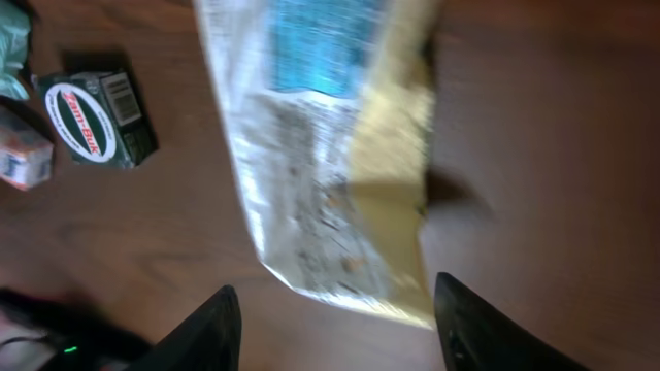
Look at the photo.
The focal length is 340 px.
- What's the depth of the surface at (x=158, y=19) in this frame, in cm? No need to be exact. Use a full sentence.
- The distance between the lens and the surface at (x=158, y=19) is 19 centimeters.
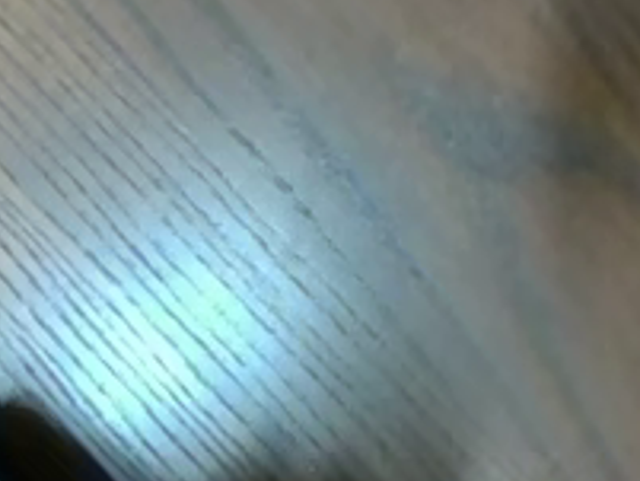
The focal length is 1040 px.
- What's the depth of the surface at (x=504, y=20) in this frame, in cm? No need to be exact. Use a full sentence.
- The distance between the lens and the surface at (x=504, y=20) is 30 centimeters.
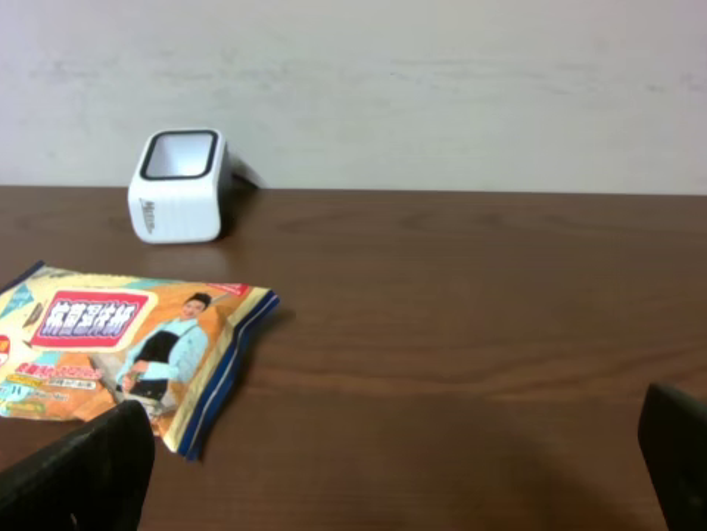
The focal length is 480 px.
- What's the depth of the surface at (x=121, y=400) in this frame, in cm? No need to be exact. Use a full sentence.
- The distance between the lens and the surface at (x=121, y=400) is 28 centimeters.
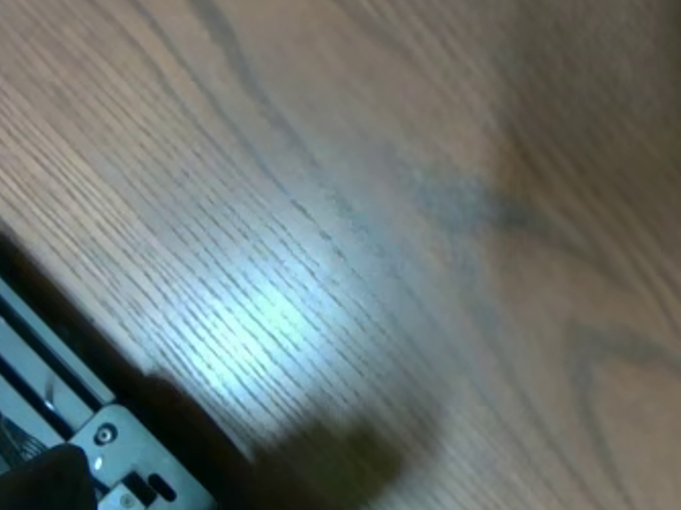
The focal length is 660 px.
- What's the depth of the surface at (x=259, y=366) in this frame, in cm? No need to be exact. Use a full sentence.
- The distance between the lens and the surface at (x=259, y=366) is 33 centimeters.
